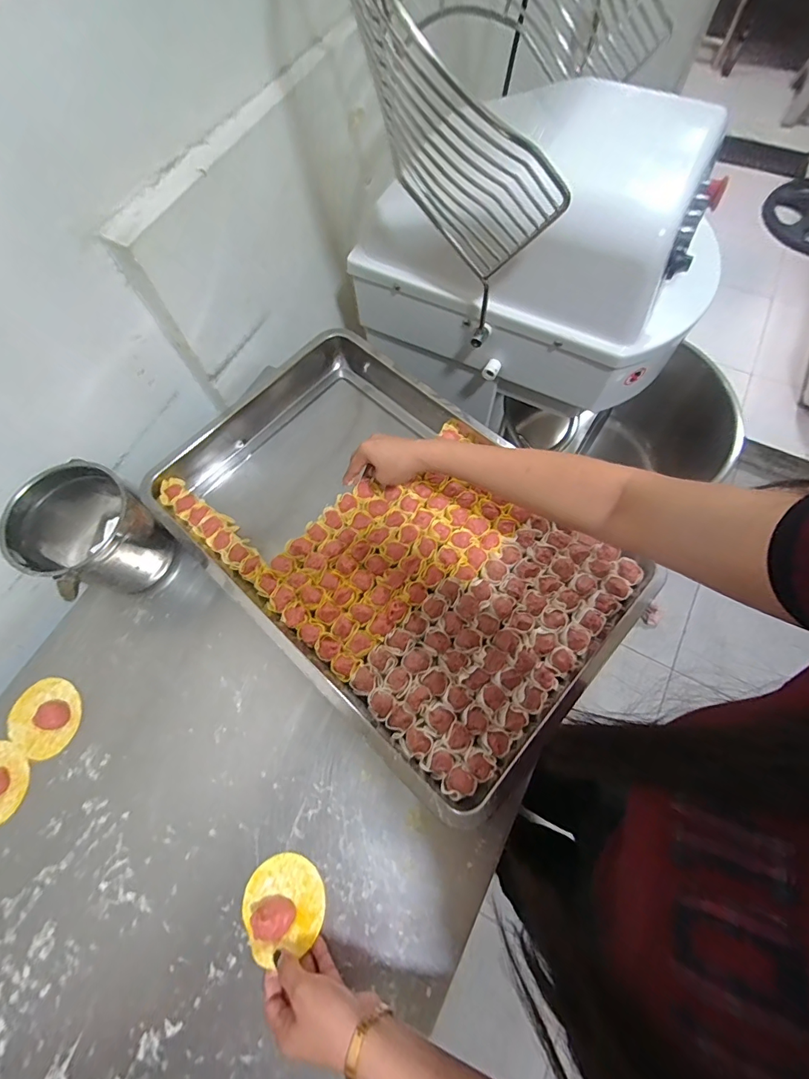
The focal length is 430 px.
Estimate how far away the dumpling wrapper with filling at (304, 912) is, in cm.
42.9
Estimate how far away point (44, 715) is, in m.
0.50
